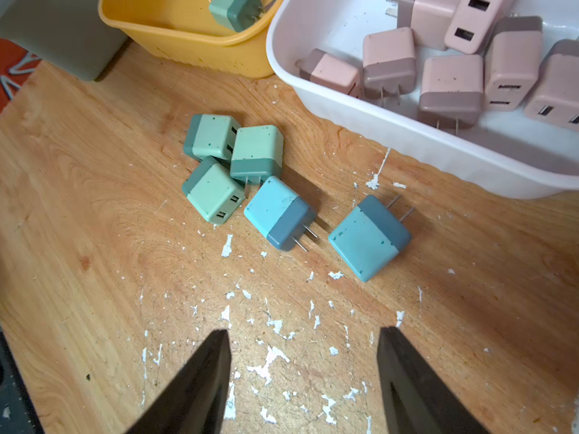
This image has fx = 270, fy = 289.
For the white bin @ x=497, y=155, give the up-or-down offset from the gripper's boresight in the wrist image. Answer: Up 42 mm.
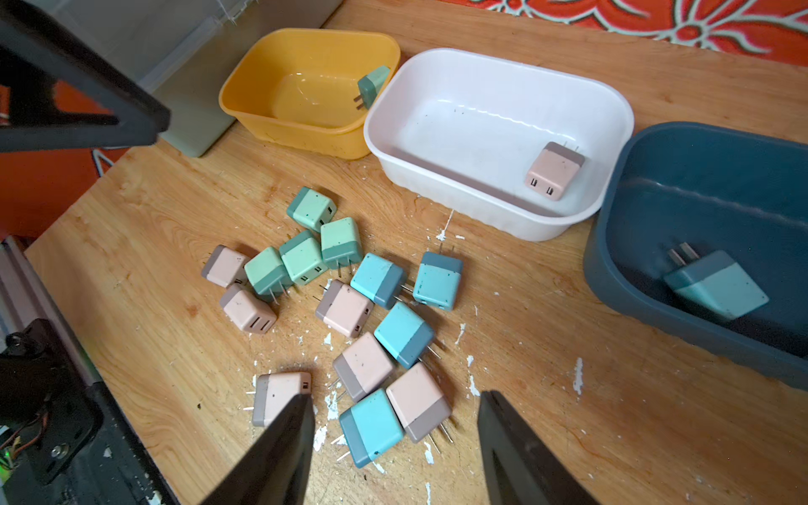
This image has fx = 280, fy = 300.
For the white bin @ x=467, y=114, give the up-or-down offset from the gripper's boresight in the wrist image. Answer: Up 66 mm.
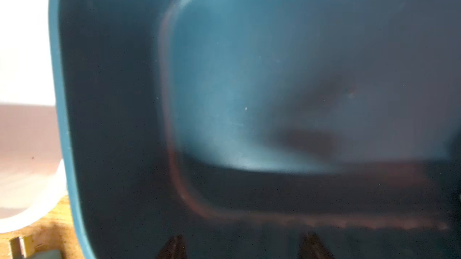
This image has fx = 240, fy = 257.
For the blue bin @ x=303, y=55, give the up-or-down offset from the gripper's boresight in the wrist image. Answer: Up 51 mm.
